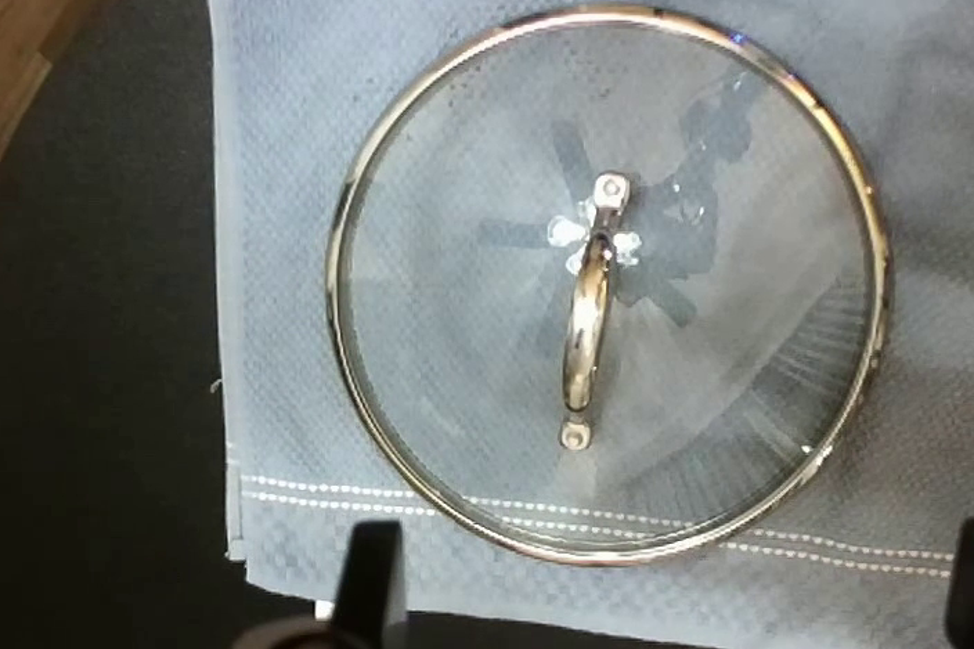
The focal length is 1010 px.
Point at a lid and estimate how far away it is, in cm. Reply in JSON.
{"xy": [606, 251], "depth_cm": 40.1}
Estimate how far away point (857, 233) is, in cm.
43.5
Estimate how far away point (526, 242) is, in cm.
46.6
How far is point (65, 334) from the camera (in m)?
0.526
